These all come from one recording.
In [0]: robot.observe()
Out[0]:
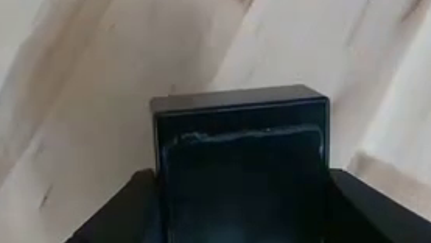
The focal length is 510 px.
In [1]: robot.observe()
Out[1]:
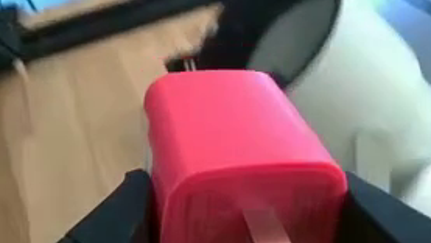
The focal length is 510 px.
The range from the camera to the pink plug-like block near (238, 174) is 8.2 centimeters.
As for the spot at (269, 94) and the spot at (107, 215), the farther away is the spot at (269, 94).
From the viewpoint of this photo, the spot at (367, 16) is 27.5 centimeters away.
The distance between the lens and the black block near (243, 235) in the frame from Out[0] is 9.8 centimeters.
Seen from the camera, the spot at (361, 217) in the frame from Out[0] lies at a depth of 8.2 centimeters.
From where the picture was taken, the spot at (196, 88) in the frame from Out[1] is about 10.4 centimeters away.
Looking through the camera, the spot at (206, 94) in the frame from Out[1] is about 10.2 centimeters away.
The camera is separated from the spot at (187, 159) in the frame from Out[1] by 8.4 centimeters.
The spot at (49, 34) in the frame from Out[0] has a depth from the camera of 11.5 centimeters.
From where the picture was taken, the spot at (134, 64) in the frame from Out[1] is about 62.3 centimeters away.
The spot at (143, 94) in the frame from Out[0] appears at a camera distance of 12.2 centimeters.
